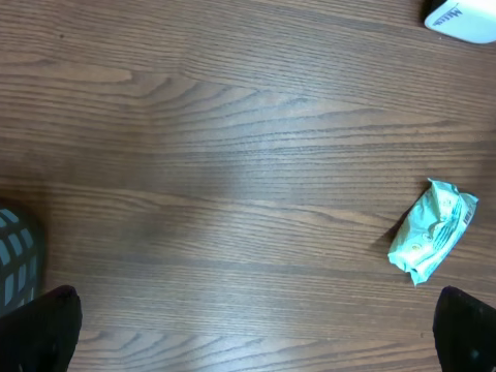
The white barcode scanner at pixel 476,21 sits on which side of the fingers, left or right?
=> Easy: right.
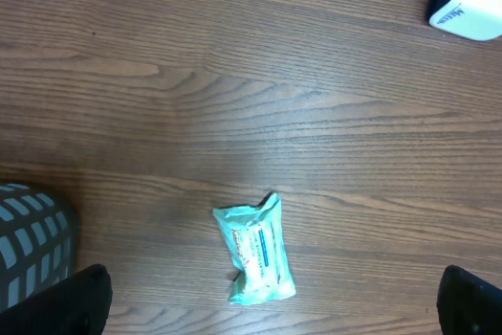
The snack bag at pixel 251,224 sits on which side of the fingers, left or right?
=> Easy: left.
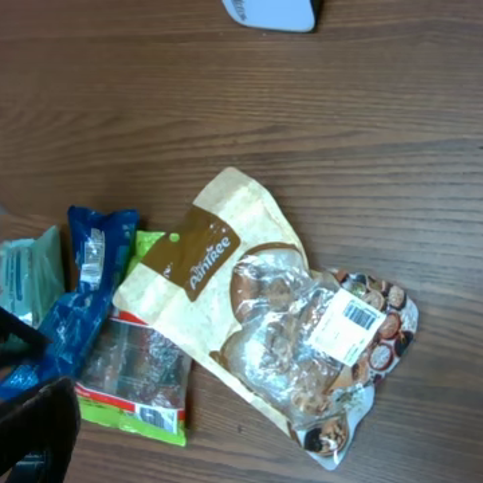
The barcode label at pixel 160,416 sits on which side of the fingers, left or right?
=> Easy: left.
